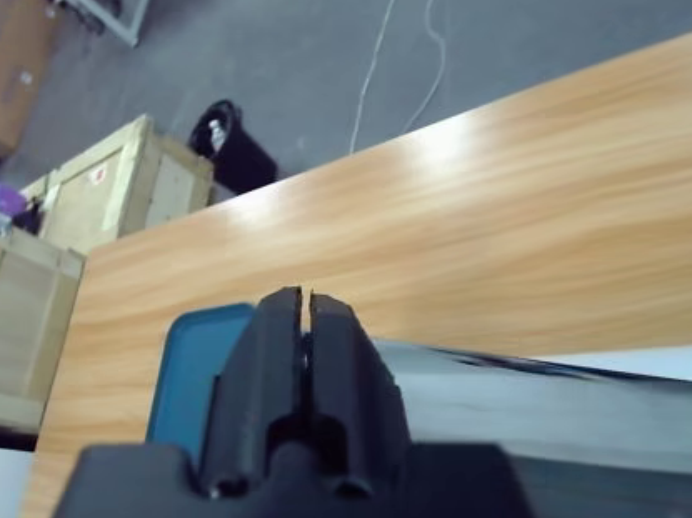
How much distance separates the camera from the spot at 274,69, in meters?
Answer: The spot at 274,69 sits about 2.201 m away.
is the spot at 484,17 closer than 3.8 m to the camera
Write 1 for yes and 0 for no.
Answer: 1
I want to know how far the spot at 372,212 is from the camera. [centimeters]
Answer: Roughly 55.0 cm from the viewpoint.
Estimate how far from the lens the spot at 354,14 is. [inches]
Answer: About 80.3 in from the camera.
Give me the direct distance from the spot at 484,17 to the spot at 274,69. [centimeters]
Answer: About 90.8 cm apart.
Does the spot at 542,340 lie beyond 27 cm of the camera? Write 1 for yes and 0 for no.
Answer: 1
